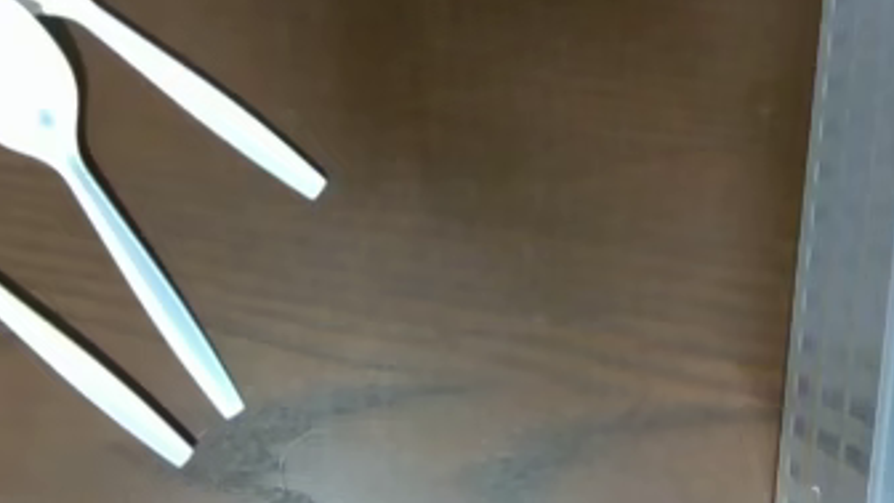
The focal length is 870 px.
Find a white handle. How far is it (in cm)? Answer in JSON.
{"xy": [158, 294], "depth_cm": 29.1}
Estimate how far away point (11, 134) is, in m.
0.29
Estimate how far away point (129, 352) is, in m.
0.29
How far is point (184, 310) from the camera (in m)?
0.29
